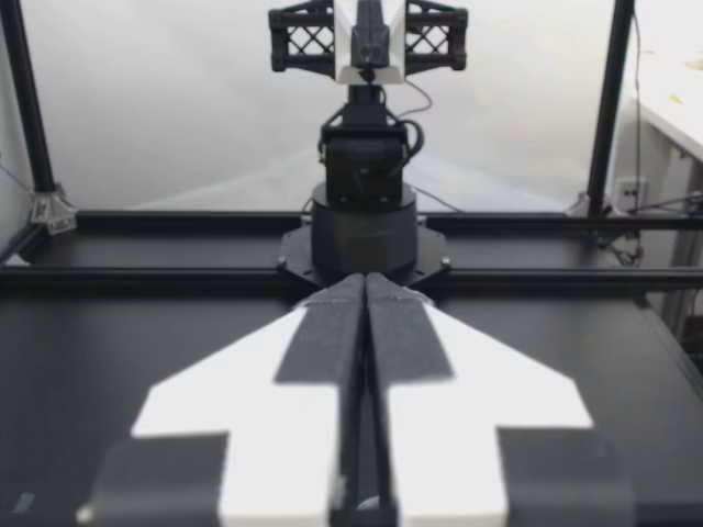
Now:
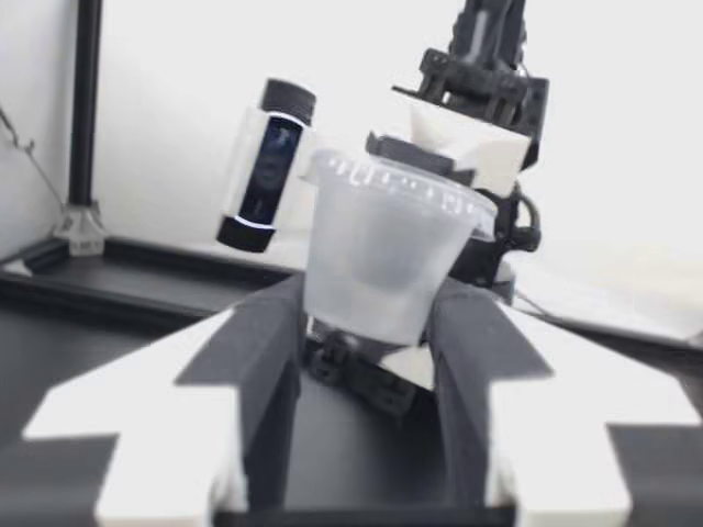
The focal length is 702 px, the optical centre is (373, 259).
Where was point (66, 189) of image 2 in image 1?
[31, 180]
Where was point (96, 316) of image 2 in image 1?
[94, 288]
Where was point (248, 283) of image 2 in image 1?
[206, 231]
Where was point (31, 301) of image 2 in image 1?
[38, 286]
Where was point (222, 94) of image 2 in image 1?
[143, 66]
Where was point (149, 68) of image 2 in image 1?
[72, 54]
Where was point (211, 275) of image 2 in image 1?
[173, 229]
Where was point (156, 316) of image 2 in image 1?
[142, 279]
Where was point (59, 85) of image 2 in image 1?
[3, 94]
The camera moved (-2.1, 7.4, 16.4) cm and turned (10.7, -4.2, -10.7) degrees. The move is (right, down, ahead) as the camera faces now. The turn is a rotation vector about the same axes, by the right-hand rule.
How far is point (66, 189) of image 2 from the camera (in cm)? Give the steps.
Match in image 1: (31, 180)
Lens distortion: small
Without the rotation = (31, 180) rotated by (-10.7, 4.2, 10.7) degrees = (103, 256)
Parallax in y = 256 - 189 = 67 px
Pixels from centre = 256 - 259 = -3 px
Depth = (focal length × move down - pixels from centre × move ahead) / parallax = (702 × 7.4 - (-3) × 16.4) / 67 = (5194.8 - (-49.2)) / 67 = 5244 / 67 = 78.3 cm
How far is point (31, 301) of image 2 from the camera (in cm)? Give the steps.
Match in image 1: (38, 286)
Lens distortion: small
Without the rotation = (38, 286) rotated by (-10.7, 4.2, 10.7) degrees = (83, 358)
Parallax in y = 358 - 301 = 57 px
Pixels from centre = 358 - 259 = 99 px
Depth = (focal length × move down - pixels from centre × move ahead) / parallax = (702 × 7.4 - 99 × 16.4) / 57 = (5194.8 - 1623.6) / 57 = 3571.2 / 57 = 62.7 cm
